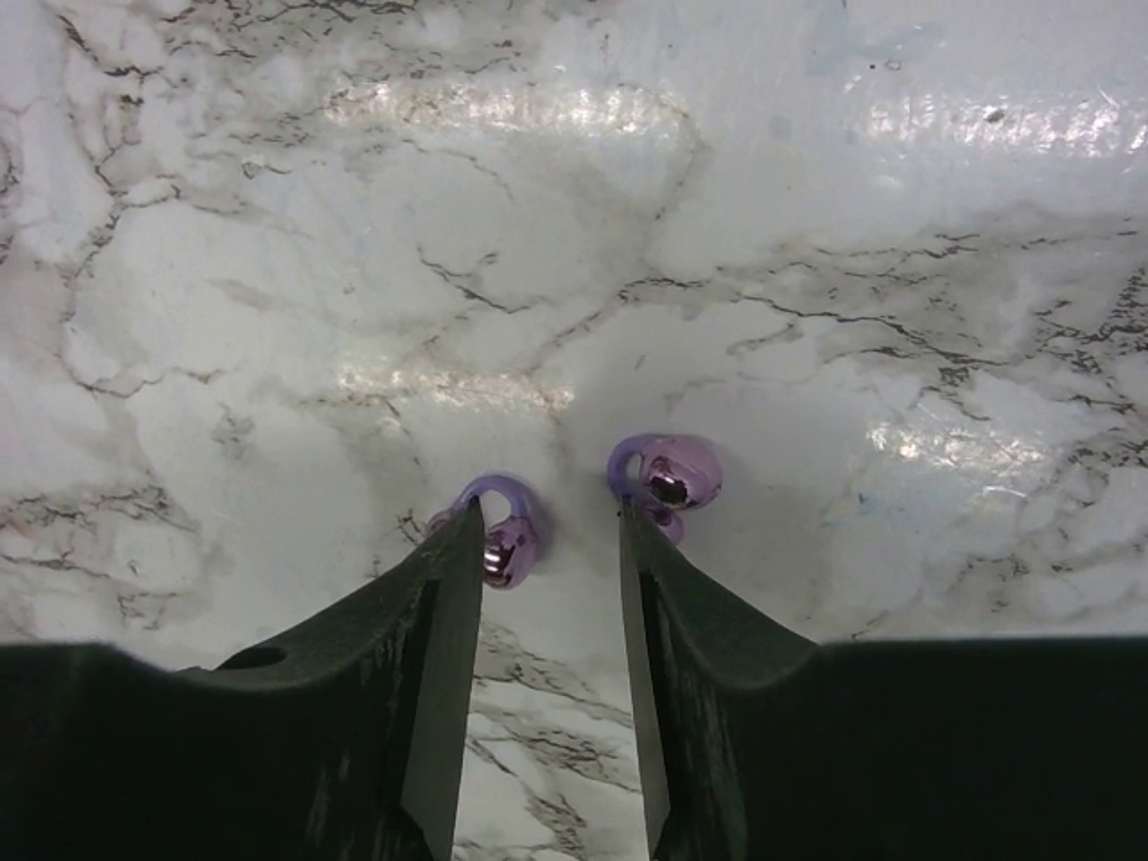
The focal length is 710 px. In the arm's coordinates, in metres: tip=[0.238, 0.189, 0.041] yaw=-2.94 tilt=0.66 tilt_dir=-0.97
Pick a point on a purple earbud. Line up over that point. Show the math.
Purple earbud: pixel (678, 470)
Spot straight below the gripper: (586, 483)
Gap right in the image ~ 0.026 m
Gap up in the image ~ 0.010 m
Image right, in the arm's axes = (cos(yaw), sin(yaw)) = (cos(-2.94), sin(-2.94)) = (-0.980, -0.200)
Image up, in the arm's axes = (-sin(yaw), cos(yaw)) = (0.200, -0.980)
Move = gap right * image right + gap up * image up = 0.026 * (-0.980, -0.200) + 0.010 * (0.200, -0.980) = (-0.023, -0.015) m
Target = tip + move = (0.238, 0.189) + (-0.023, -0.015) = (0.215, 0.174) m
Distance to move = sqrt((-0.023)**2 + (-0.015)**2) = 0.027 m
Lined up before moving (within 0.02 m)? 0.027 >= 0.02, so no
